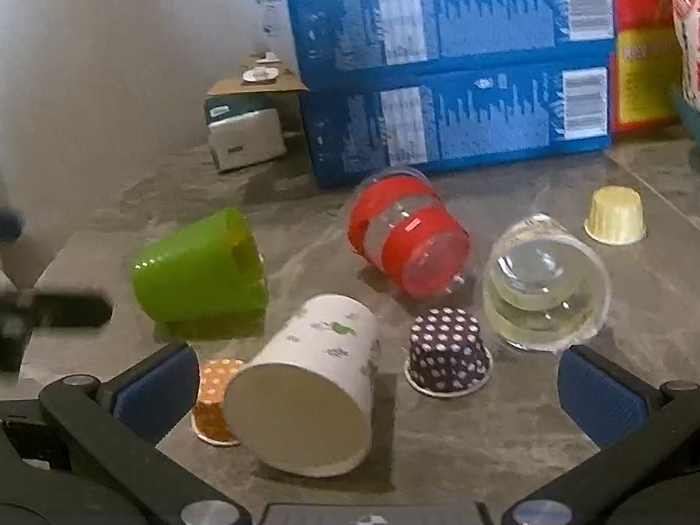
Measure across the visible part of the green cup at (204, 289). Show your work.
Real size ≈ 7.8 cm
Opposite edges: (179, 230), (224, 333)
Size in pixels = √((224 − 179)² + (333 − 230)²) = 112 px
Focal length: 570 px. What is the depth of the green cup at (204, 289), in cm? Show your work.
Distance = focal length × real size / size in pixels = 570 × 7.8 / 112 = 39.7 cm
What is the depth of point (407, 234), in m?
0.36
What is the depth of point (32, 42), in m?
0.70
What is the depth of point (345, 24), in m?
0.49
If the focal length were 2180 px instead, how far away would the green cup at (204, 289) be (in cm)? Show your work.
Distance = focal length × real size / size in pixels = 2180 × 7.8 / 112 = 151.8 cm
